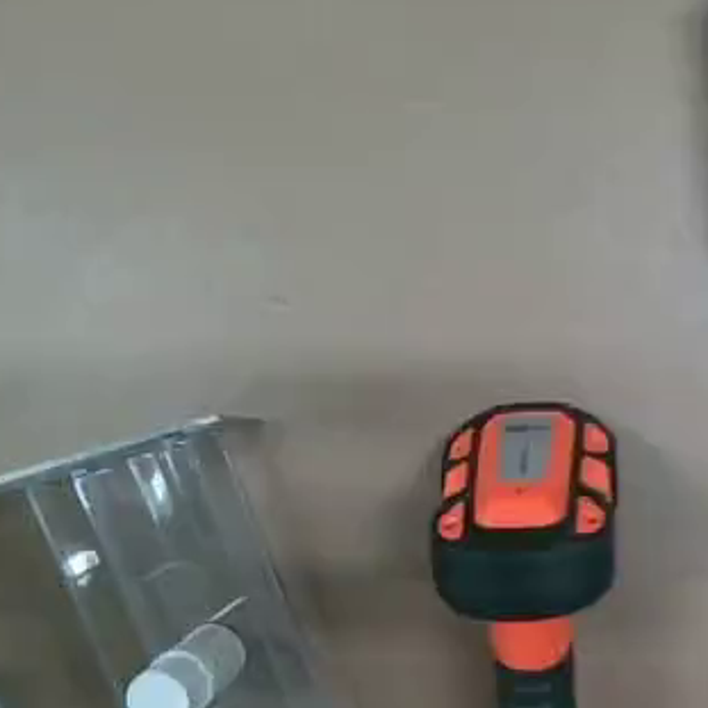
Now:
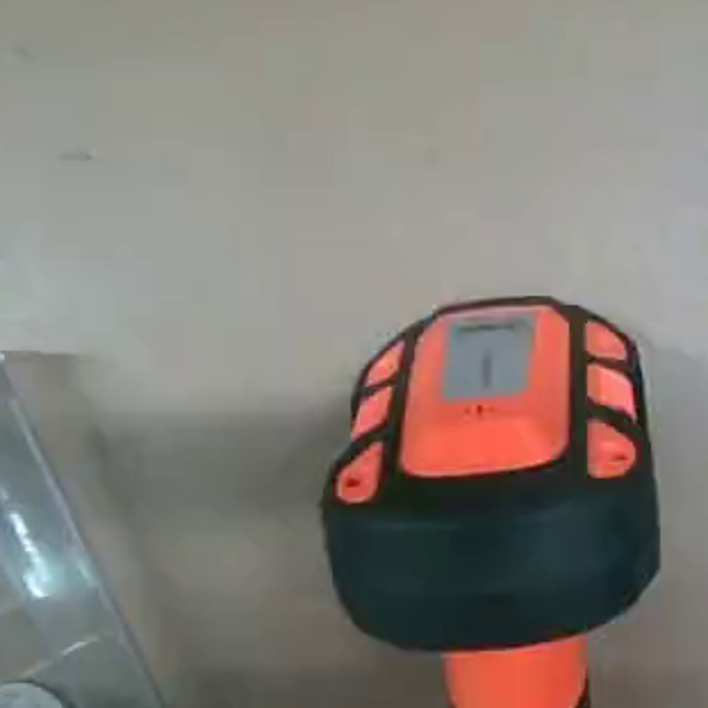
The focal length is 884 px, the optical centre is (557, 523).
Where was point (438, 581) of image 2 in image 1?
[494, 586]
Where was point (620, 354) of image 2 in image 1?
[604, 447]
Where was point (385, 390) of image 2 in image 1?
[463, 465]
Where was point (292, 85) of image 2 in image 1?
[411, 266]
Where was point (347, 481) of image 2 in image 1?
[444, 525]
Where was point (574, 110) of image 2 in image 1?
[585, 291]
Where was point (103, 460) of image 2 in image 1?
[276, 488]
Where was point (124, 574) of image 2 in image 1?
[284, 559]
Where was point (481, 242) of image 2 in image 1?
[522, 367]
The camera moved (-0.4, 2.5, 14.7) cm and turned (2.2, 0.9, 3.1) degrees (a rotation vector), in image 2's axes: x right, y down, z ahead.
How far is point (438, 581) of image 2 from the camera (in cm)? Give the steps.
In image 1: (494, 586)
Lens distortion: small
Corrected for the turn = (494, 586) rotated by (-2.2, -0.9, -3.1) degrees = (484, 624)
Parallax in x = 484 − 438 = 46 px
Pixels from centre = 484 − 557 = -73 px
Depth = (focal length × move right − pixels from centre × move ahead) ÷ parallax = (884 × (-0.4) − (-73) × 14.7) ÷ 46 = (-353.6 − (-1073.1)) ÷ 46 = 719.5 ÷ 46 = 15.6 cm
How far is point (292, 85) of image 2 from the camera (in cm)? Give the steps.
In image 1: (411, 266)
Lens distortion: small
Corrected for the turn = (411, 266) rotated by (-2.2, -0.9, -3.1) degrees = (386, 310)
Parallax in y = 310 − 85 = 225 px
Pixels from centre = 310 − 523 = -213 px
Depth = (focal length × move down − pixels from centre × move ahead) ÷ parallax = (884 × 2.5 − (-213) × 14.7) ÷ 225 = (2210 − (-3131.1)) ÷ 225 = 5341.1 ÷ 225 = 23.7 cm
